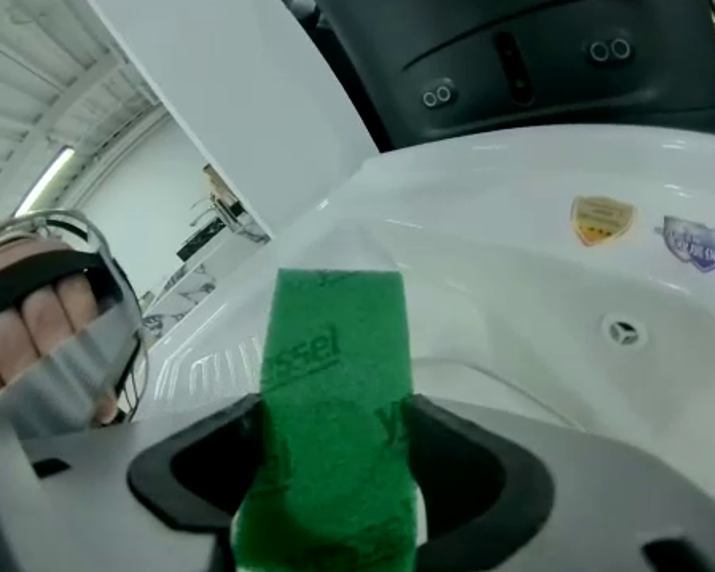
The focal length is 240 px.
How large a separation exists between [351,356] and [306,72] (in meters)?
0.420

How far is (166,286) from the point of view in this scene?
761 millimetres

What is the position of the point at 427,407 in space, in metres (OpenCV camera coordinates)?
(0.026, 0.044, 0.082)

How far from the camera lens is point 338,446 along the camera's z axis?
8.7cm

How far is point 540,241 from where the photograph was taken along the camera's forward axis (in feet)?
0.410

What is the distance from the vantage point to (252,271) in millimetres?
310

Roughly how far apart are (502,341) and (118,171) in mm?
4389

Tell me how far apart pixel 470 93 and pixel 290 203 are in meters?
0.306

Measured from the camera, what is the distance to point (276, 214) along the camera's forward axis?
1.143 ft

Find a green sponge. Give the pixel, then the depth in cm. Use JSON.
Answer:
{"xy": [333, 389], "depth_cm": 9.4}

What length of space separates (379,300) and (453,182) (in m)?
0.169

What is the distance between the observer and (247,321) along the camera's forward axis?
0.284m

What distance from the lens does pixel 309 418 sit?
90 millimetres

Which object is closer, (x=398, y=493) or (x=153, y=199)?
(x=398, y=493)

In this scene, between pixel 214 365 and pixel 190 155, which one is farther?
pixel 190 155

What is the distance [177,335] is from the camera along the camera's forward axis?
285 millimetres

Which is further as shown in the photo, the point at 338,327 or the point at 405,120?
the point at 405,120

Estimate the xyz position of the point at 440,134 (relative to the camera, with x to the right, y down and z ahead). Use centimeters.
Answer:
(13.5, -23.7, 33.6)
